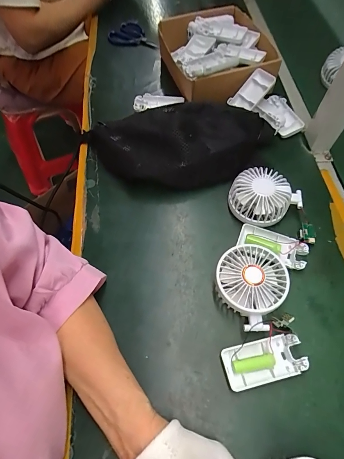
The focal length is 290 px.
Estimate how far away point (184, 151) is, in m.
0.440
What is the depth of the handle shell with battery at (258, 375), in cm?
34.7
